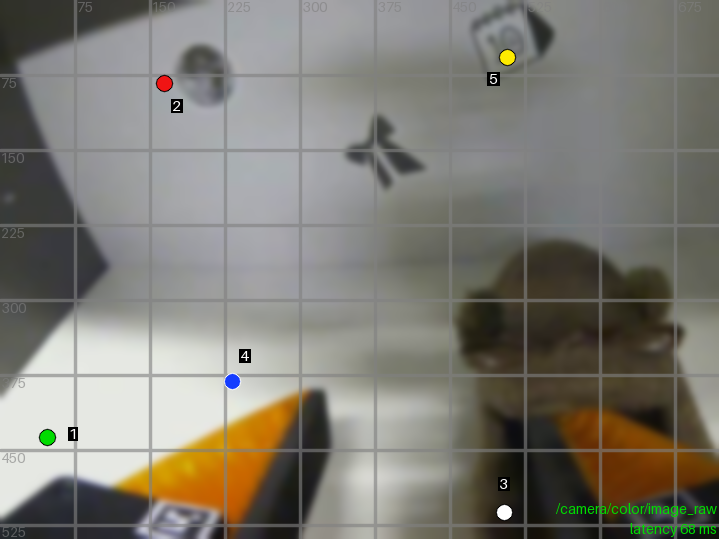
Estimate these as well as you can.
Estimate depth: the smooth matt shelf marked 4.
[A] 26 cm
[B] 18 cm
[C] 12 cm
[A] 26 cm
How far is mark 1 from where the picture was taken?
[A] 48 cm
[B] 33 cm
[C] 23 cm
[C] 23 cm
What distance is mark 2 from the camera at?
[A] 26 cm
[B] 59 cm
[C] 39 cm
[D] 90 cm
[A] 26 cm
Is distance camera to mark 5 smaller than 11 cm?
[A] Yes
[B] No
[B] No
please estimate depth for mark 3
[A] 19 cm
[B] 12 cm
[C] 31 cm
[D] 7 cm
[B] 12 cm
